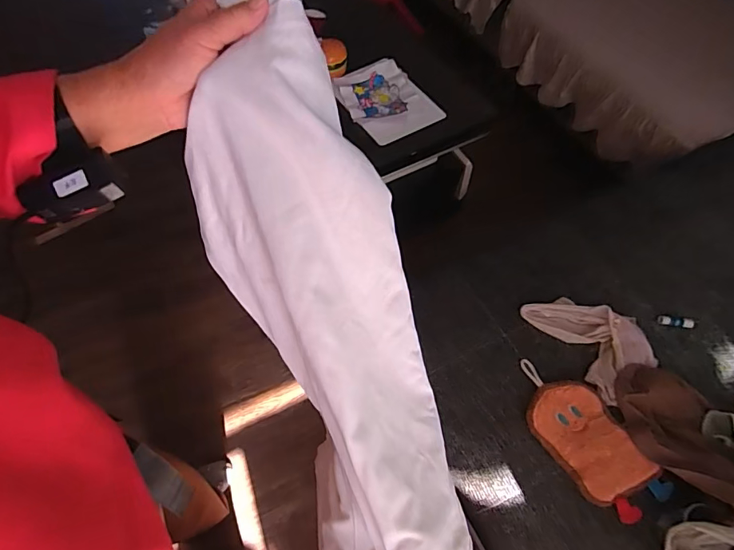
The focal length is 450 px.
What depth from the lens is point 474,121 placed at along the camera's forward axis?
1.197 m

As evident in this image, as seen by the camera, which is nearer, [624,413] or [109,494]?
[109,494]

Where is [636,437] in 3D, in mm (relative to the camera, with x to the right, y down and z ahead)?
(459, 283, 816)

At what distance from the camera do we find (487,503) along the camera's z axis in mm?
779

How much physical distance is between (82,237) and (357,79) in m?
1.070

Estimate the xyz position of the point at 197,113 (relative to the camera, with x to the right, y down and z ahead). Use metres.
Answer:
(-0.133, -0.124, 0.345)

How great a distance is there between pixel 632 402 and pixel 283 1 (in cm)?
82.7

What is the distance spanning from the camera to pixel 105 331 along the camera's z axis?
1284 mm

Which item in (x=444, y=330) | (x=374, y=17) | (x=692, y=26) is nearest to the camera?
(x=444, y=330)

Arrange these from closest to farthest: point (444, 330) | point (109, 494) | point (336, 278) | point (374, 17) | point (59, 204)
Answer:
1. point (109, 494)
2. point (59, 204)
3. point (336, 278)
4. point (444, 330)
5. point (374, 17)

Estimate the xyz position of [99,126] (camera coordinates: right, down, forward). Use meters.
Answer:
(-0.201, -0.110, 0.324)

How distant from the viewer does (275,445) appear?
119.3cm

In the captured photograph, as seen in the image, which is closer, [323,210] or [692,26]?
[323,210]

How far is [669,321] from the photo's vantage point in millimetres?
969

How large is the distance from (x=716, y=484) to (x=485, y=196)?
47.02 inches

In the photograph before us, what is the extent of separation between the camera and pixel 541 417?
835 millimetres

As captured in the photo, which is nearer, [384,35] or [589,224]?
[589,224]

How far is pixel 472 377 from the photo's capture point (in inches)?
35.13

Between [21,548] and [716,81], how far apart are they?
1726 mm

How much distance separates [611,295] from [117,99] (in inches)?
37.84

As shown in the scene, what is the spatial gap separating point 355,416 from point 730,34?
1.664 metres

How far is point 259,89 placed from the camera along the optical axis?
0.340 metres

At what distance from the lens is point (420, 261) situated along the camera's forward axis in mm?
1029
